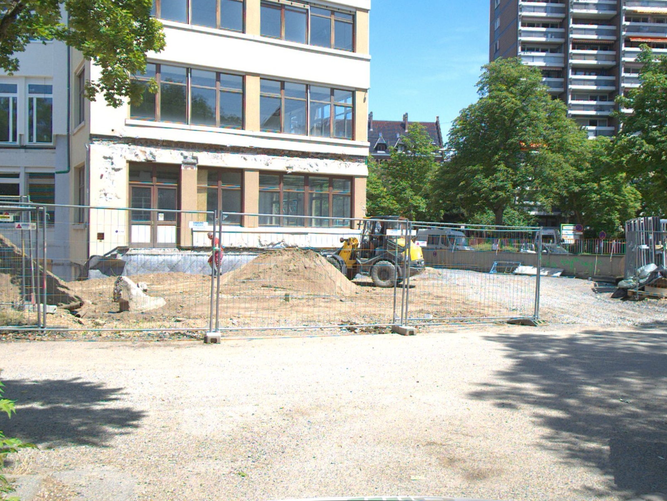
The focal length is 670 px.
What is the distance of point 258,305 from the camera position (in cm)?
1687

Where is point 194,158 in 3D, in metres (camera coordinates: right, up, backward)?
(-6.13, 3.88, -30.12)

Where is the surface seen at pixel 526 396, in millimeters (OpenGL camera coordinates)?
(2050, -1477, -7075)

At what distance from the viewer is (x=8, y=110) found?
133 ft

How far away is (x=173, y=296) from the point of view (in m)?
18.9

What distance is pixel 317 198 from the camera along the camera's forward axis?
3346cm

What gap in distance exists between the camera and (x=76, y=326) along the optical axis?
11760 mm

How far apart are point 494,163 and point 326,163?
1529 centimetres

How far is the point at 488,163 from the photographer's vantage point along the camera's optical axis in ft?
139

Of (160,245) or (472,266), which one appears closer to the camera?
(160,245)

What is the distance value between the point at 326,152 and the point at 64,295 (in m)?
18.7

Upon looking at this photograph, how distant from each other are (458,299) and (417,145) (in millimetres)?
33765

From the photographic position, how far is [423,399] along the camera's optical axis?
7.00 metres

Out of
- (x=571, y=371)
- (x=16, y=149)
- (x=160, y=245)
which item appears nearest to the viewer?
(x=571, y=371)

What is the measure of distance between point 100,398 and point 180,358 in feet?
8.24

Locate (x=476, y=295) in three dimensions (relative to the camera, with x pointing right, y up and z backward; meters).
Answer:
(4.67, -1.40, -21.88)

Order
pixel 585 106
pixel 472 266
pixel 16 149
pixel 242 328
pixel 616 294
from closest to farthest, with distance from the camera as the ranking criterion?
1. pixel 242 328
2. pixel 616 294
3. pixel 16 149
4. pixel 472 266
5. pixel 585 106

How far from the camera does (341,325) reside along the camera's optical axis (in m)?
13.3

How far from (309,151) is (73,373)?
2526 centimetres

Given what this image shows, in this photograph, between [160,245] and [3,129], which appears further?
[3,129]

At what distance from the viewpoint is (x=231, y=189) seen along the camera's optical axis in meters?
31.2

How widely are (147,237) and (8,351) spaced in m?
20.3
